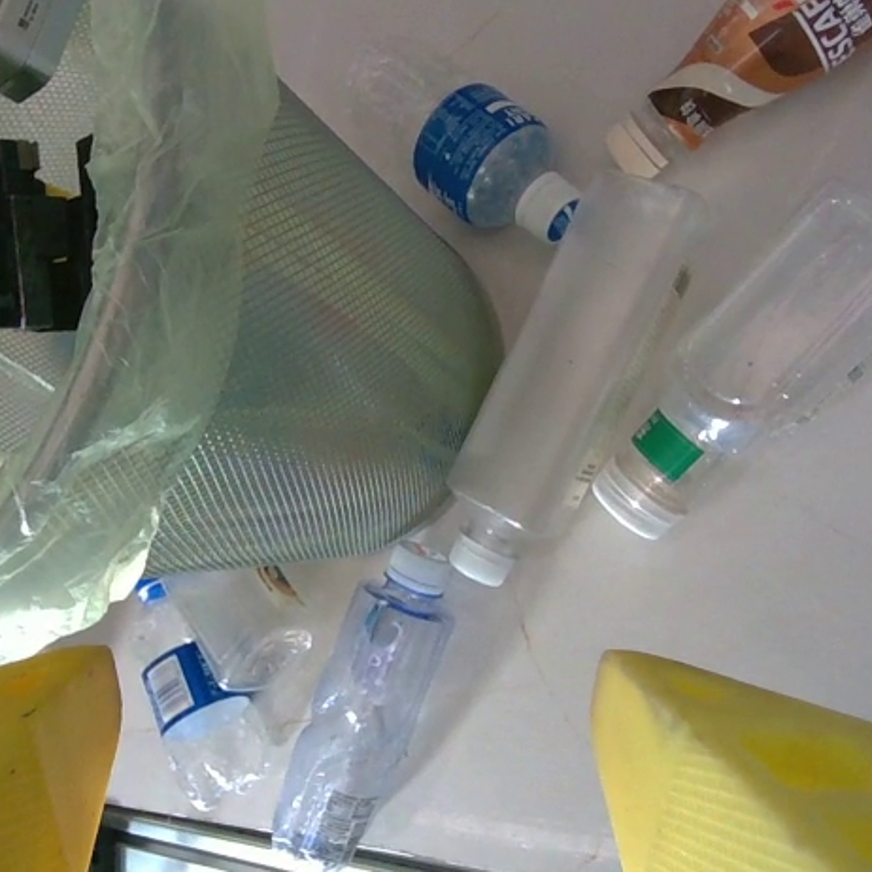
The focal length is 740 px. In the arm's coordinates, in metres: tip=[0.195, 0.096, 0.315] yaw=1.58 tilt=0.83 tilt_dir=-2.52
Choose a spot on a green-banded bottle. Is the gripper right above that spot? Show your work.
Green-banded bottle: pixel (774, 335)
Spot straight below the gripper: (699, 594)
Gap right in the picture ≈ 0.043 m
Gap up in the picture ≈ 0.104 m
Picture right, in the arm's axes = (cos(yaw), sin(yaw)) = (cos(1.58), sin(1.58)) = (-0.009, 1.000)
Picture up, in the arm's axes = (-sin(yaw), cos(yaw)) = (-1.000, -0.009)
Move = gap right × picture right + gap up × picture up = 0.043 × (-0.009, 1.000) + 0.104 × (-1.000, -0.009) = (-0.104, 0.042) m
Target = tip + move = (0.195, 0.096) + (-0.104, 0.042) = (0.091, 0.138) m
Length of the move = √((-0.104)² + 0.042²) = 0.112 m
Lined up (within 0.02 m)? 0.112 ≥ 0.02, so no
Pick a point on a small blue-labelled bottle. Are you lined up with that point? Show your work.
Small blue-labelled bottle: pixel (193, 693)
Spot straight below the gripper: (699, 594)
Gap right in the picture ≈ -0.278 m
Gap up in the picture ≈ -0.065 m
Picture right, in the arm's axes = (cos(yaw), sin(yaw)) = (cos(1.58), sin(1.58)) = (-0.009, 1.000)
Picture up, in the arm's axes = (-sin(yaw), cos(yaw)) = (-1.000, -0.009)
Move = gap right × picture right + gap up × picture up = -0.278 × (-0.009, 1.000) + (-0.065) × (-1.000, -0.009) = (0.068, -0.277) m
Target = tip + move = (0.195, 0.096) + (0.068, -0.277) = (0.263, -0.181) m
Length of the move = √(0.068² + (-0.277)²) = 0.285 m
Lined up (within 0.02 m)? 0.285 ≥ 0.02, so no
